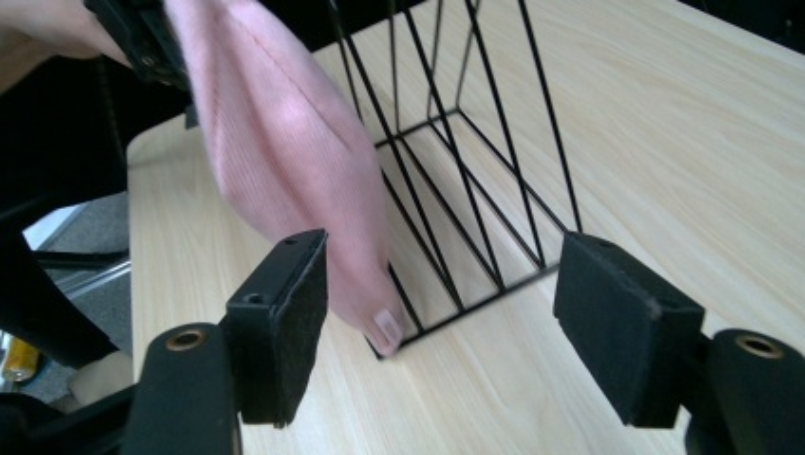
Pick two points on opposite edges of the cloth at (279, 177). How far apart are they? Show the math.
Physical span ≈ 7.3 cm
Opposite edges: (223, 193), (374, 150)
Span in the image = √((374 - 223)² + (193 - 150)²) = 157 px
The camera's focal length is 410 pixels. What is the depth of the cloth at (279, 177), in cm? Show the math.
Distance = focal length × physical span / span in the image = 410 × 7.3 / 157 = 19.1 cm
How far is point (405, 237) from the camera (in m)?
0.325
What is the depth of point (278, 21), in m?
0.180
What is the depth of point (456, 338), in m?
0.271
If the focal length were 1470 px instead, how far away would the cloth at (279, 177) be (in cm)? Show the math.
Distance = focal length × physical span / span in the image = 1470 × 7.3 / 157 = 68.4 cm
